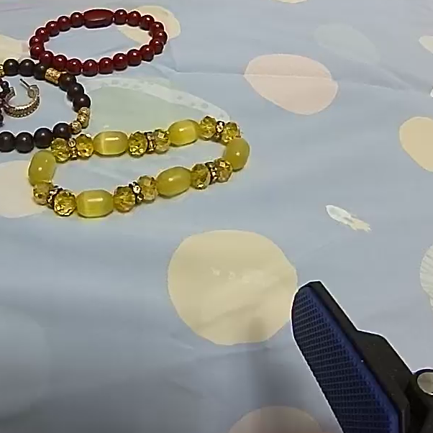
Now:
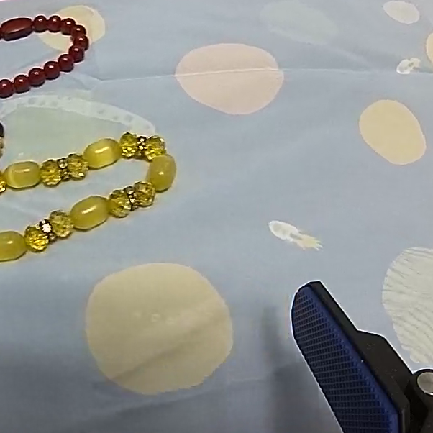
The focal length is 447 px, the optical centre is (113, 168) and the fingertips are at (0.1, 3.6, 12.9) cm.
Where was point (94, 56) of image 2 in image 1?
[171, 50]
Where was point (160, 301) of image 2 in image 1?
[237, 261]
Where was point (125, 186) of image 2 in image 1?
[206, 161]
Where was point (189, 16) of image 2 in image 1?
[253, 27]
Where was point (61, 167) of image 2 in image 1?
[148, 140]
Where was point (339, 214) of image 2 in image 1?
[383, 206]
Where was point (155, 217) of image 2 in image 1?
[230, 191]
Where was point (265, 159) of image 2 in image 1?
[323, 153]
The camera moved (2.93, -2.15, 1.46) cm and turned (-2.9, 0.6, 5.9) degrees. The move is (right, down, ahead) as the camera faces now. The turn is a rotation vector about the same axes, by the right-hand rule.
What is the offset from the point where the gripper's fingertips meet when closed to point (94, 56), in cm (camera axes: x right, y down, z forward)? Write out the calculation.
Match in image 1: (171, 50)
Lens distortion: small
Corrected for the turn = (171, 50) rotated by (2.9, -0.6, -5.9) degrees = (153, 20)
Parallax in x = 153 - 94 = 59 px
Pixels from centre = 153 - 113 = 40 px
Depth = (focal length × move right - pixels from centre × move ahead) / parallax = (447 × 2.93 - 40 × 1.46) / 59 = (1309.71 - 58.4) / 59 = 1251.31 / 59 = 21.2 cm
Right of the camera = (x - centre x) × depth / focal length = (94 - 113) × 21.2 / 447 = -0.9 cm
Down from the camera = (y - centre y) × depth / focal length = (56 - 168) × 21.2 / 447 = -5.3 cm
From the fingertips = (right, down, depth) - fingertips = (-0.9, -5.3, 21.2) - (0.1, 3.6, 12.9) = (-1.0, -8.9, 8.3) cm
Would closing now pinch that exact spot? no
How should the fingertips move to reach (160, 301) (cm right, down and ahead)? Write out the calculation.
Match in image 1: (237, 261)
Lens distortion: small
Corrected for the turn = (237, 261) rotated by (2.9, -0.6, -5.9) degrees = (239, 225)
Parallax in x = 239 - 160 = 79 px
Pixels from centre = 239 - 113 = 126 px
Depth = (focal length × move right - pixels from centre × move ahead) / parallax = (447 × 2.93 - 126 × 1.46) / 79 = (1309.71 - 183.96) / 79 = 1125.75 / 79 = 14.2 cm
Right of the camera ≈ 1.6 cm
Down from the camera ≈ 4.4 cm
From the fingertips = (right, down, depth) - fingertips = (1.6, 4.4, 14.2) - (0.1, 3.6, 12.9) = (1.5, 0.8, 1.3) cm
Would closing now pinch that exact spot? maybe
